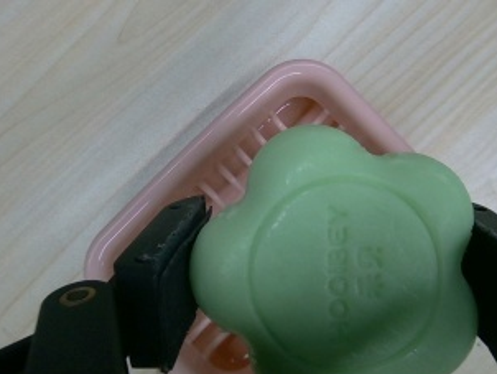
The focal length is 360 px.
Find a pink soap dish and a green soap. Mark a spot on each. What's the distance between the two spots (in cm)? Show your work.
Pink soap dish: pixel (301, 94), depth: about 14.0 cm
Green soap: pixel (326, 275), depth: about 7.3 cm
Difference across the image: about 5.6 cm
Depth difference = 14.0 - 7.3 = 6.7 cm
Total distance = sqrt(difference across the image^2 + depth difference^2) = sqrt(5.6^2 + 6.7^2) = 8.7 cm
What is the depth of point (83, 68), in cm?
15.9
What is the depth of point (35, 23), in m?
0.159
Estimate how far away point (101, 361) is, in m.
0.052
